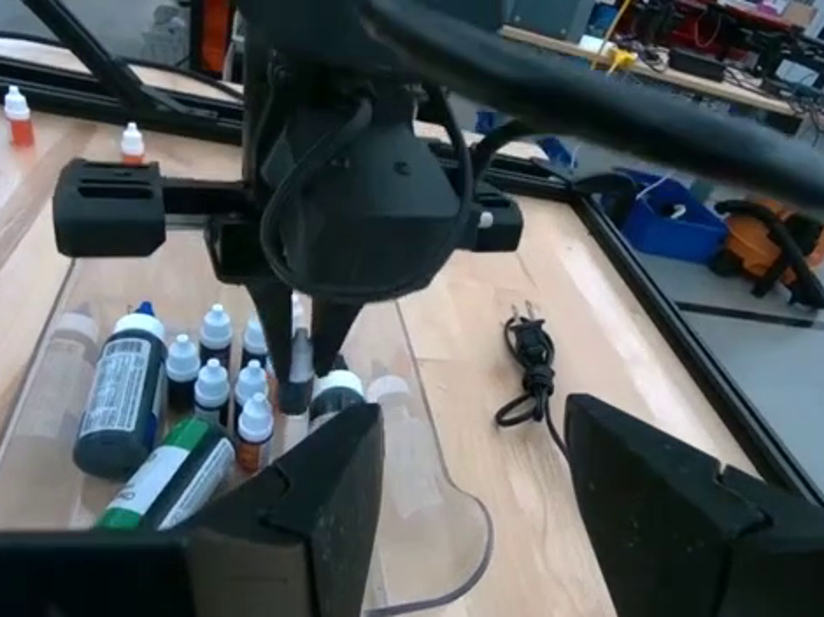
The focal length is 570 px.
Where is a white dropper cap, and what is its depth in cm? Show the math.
Position in the image: (211, 391)
Opposite edges: (212, 360), (212, 407)
Size in the image = 407 - 360 = 47 px
Actual size ~ 2.6 cm
Distance = focal length * actual size / size in the image = 570 * 2.6 / 47 = 31.5 cm
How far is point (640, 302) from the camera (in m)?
0.558
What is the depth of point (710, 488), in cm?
6.8
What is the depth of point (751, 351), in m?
2.223
